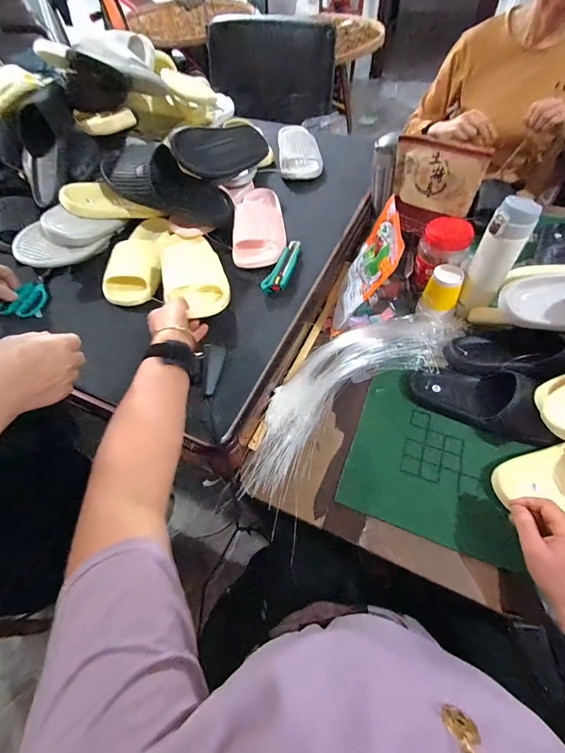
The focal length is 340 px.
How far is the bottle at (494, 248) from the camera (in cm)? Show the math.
Opposite edges: (526, 197), (462, 316)
True size ≈ 24.0 cm
Size in the image = √((526 − 462)² + (316 − 197)²) = 135 px
Distance = focal length × true size / size in the image = 340 × 24.0 / 135 = 60.4 cm
